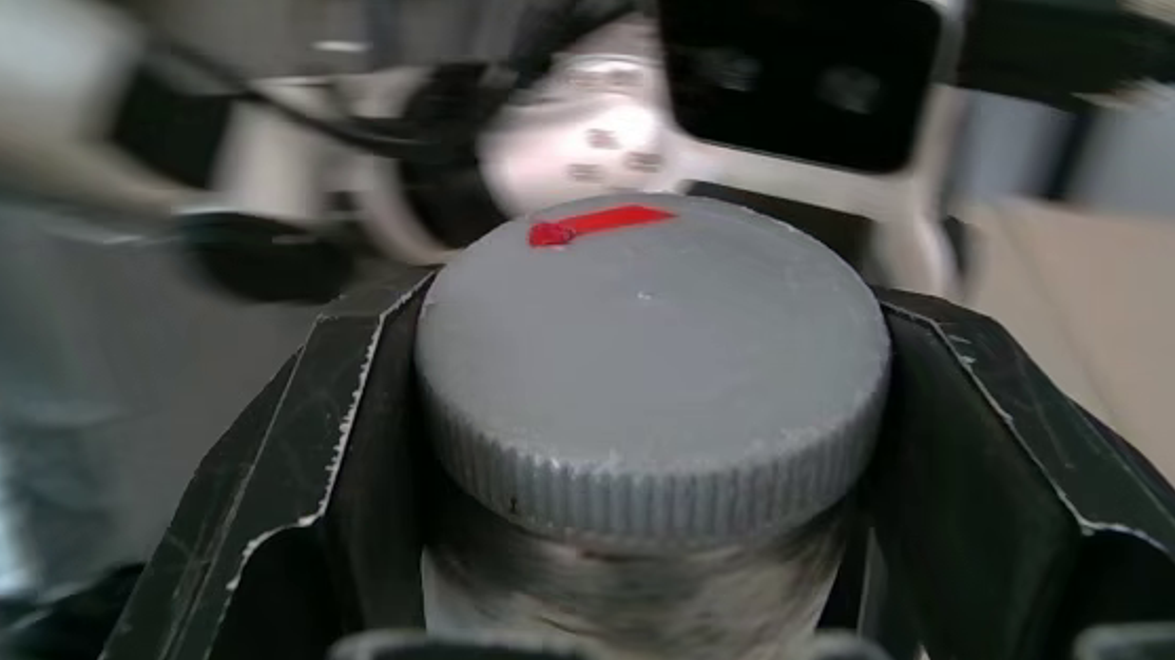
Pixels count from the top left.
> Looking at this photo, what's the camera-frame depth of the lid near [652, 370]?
Somewhere near 8 cm.
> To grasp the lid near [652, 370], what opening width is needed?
Looks like 4 cm.
